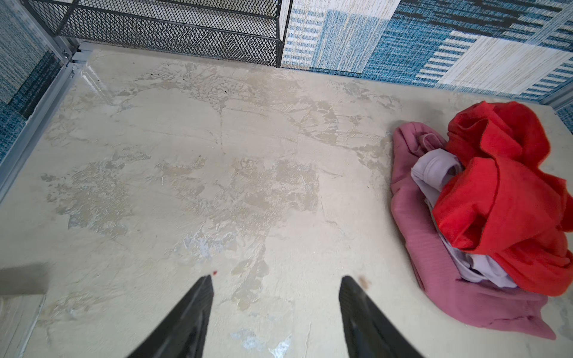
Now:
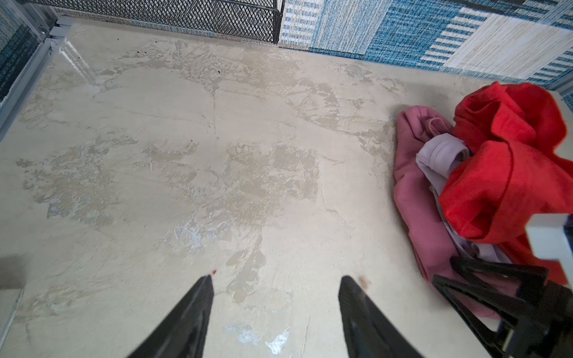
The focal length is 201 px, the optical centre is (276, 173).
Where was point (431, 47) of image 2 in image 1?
[426, 66]
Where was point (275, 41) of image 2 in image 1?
[277, 63]
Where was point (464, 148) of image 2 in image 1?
[455, 163]
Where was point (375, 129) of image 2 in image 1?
[373, 144]
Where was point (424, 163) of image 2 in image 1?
[418, 177]
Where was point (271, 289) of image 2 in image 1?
[274, 297]
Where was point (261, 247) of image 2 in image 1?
[265, 256]
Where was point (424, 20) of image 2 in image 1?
[417, 42]
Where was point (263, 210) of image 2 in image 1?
[266, 222]
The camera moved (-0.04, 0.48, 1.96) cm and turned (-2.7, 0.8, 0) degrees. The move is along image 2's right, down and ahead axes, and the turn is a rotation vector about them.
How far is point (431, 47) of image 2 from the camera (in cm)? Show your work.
Same point in image 1: (426, 66)
Lens distortion: small, but non-square pixels can throw off triangulation
Estimated depth ≈ 45.6 cm
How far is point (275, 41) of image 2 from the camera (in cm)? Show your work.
Same point in image 1: (277, 63)
Lens distortion: small, but non-square pixels can throw off triangulation
Estimated depth ≈ 29.4 cm
